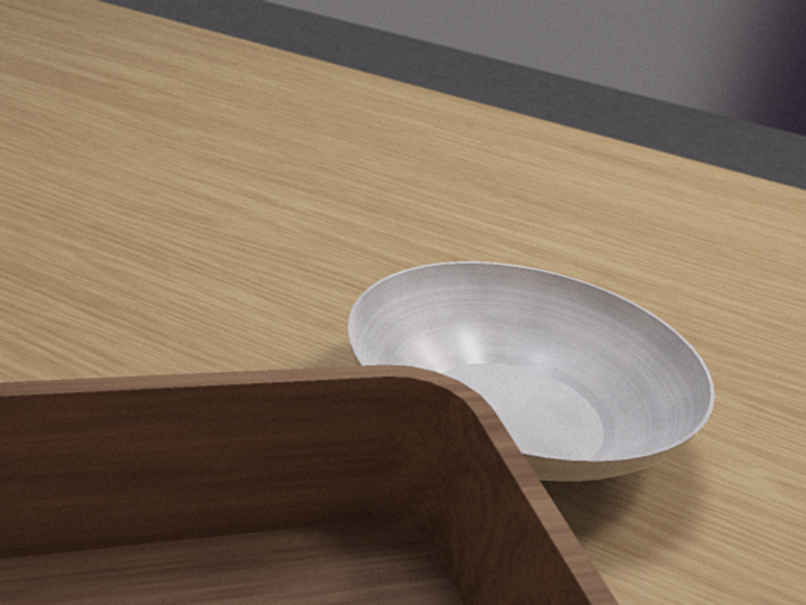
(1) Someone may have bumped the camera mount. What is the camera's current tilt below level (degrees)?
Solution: 28
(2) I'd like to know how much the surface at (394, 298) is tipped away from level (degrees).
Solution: 58
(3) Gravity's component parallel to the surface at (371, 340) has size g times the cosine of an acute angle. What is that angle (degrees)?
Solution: 43
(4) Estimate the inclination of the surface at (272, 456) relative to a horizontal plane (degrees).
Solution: 90
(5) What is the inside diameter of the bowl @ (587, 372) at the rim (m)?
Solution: 0.176
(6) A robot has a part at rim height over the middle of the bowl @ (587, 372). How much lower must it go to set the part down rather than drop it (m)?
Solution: 0.041
